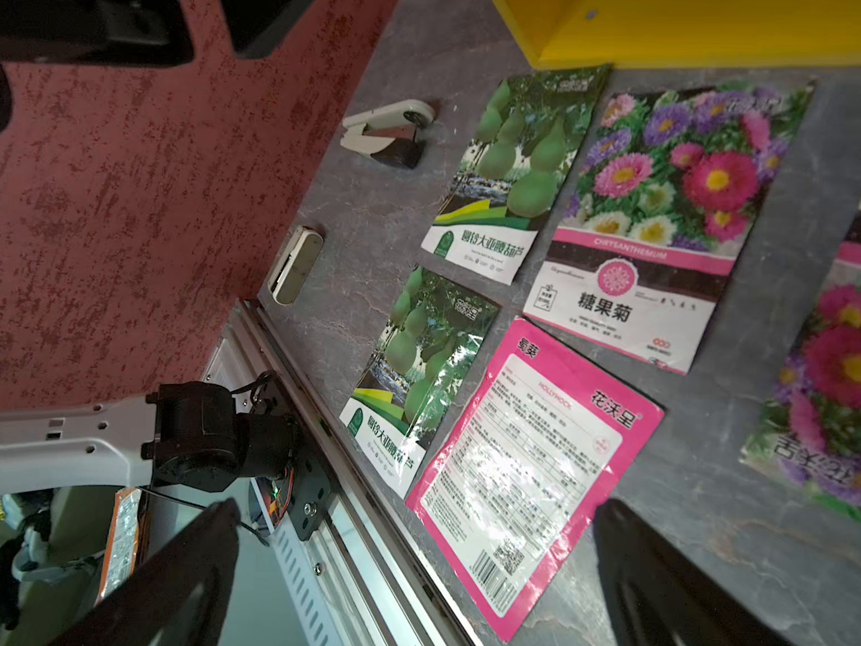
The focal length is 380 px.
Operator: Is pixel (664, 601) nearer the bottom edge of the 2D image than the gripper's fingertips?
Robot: Yes
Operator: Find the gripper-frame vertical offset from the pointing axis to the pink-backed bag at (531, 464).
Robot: Down 11.9 cm
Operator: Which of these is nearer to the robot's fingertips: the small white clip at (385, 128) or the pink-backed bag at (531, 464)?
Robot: The pink-backed bag
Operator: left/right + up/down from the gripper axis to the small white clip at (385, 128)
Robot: Left 3.1 cm, then up 6.6 cm
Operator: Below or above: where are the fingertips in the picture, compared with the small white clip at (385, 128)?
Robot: Below
